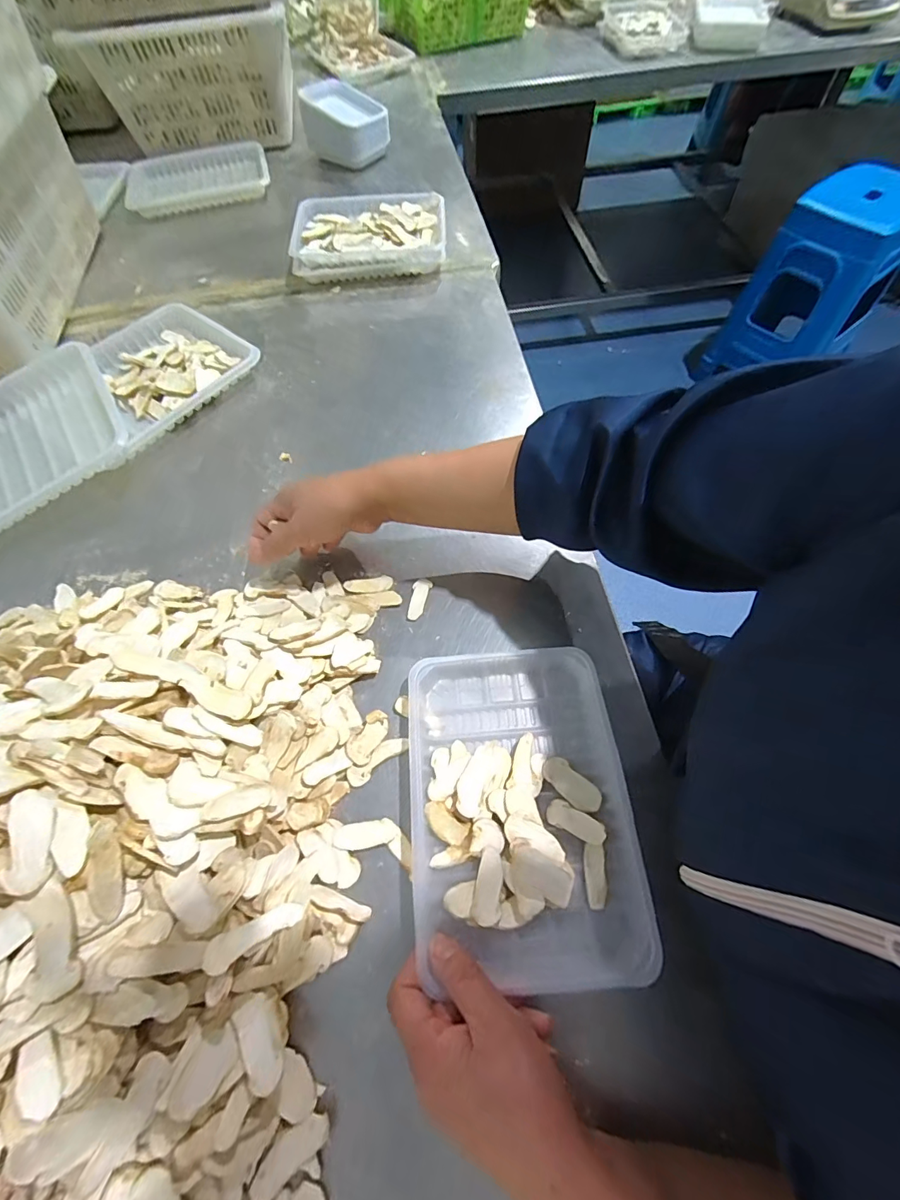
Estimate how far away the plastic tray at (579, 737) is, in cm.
35.7
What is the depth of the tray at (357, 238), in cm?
72.0
